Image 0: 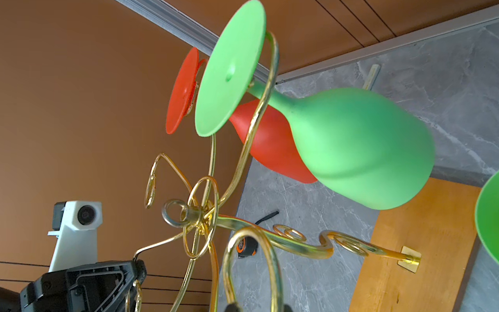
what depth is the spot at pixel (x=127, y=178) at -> 68.4 centimetres
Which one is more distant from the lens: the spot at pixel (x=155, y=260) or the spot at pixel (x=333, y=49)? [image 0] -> the spot at pixel (x=155, y=260)
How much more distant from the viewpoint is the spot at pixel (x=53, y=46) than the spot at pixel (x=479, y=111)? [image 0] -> 25.8 centimetres
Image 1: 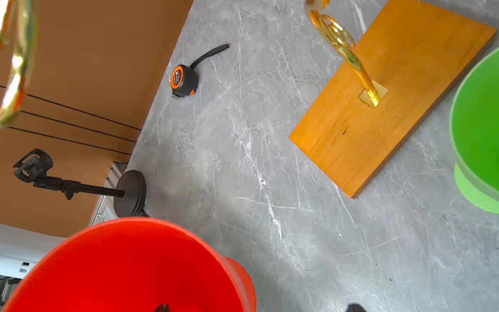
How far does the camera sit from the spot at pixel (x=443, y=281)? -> 25.5 centimetres
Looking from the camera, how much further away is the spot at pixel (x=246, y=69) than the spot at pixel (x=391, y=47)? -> 17.2 centimetres
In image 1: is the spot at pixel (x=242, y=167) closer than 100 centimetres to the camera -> yes
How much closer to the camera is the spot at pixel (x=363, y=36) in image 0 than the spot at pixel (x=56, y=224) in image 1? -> 14.6 centimetres
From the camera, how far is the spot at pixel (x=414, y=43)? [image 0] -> 45.9 centimetres
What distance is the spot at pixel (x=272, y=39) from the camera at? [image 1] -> 46.0 centimetres
